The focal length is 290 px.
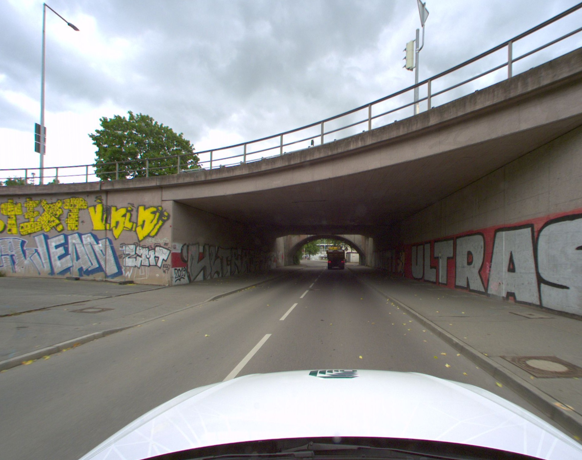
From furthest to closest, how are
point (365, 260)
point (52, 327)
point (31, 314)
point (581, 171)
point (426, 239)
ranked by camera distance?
point (365, 260)
point (426, 239)
point (31, 314)
point (52, 327)
point (581, 171)

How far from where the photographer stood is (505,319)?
20.1ft

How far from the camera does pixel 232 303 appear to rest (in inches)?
438

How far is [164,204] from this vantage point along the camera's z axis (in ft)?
54.2

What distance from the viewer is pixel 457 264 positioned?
1233cm

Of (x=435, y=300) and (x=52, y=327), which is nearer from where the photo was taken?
(x=52, y=327)

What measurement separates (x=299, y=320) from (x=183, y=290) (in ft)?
28.1

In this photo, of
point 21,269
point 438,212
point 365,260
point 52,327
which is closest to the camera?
point 52,327

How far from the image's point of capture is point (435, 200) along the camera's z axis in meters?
15.2

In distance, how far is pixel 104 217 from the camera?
17961 millimetres

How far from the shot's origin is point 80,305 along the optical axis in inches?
387

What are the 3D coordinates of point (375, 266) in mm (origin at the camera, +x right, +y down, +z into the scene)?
(11708, 4932, 38830)

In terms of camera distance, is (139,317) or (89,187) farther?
(89,187)

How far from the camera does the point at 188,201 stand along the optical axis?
16855 mm

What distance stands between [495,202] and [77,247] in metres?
21.0

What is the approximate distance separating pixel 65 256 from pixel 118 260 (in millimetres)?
3539

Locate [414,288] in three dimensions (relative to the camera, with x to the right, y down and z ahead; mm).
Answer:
(6068, 2808, 13442)

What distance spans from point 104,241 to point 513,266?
64.2 ft

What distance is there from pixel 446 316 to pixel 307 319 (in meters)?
3.54

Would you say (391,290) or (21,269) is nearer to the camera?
(391,290)

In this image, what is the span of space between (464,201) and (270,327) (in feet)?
33.4

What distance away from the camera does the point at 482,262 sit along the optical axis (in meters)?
10.1

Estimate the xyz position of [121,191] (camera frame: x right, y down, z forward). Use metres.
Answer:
(-9.12, -2.00, 17.76)
